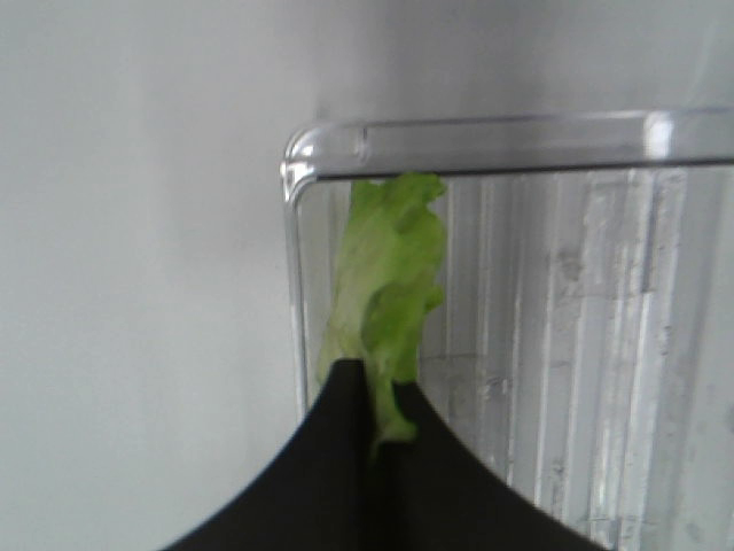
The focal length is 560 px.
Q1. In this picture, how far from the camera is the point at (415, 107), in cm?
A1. roughly 18.0 centimeters

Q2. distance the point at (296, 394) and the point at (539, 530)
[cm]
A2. roughly 15.5 centimeters

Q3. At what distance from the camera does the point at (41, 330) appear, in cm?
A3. roughly 20.0 centimeters

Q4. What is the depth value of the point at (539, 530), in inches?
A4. roughly 2.4 inches

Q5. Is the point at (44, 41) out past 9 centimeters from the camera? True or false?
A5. true

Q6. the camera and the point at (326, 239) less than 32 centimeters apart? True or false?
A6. true

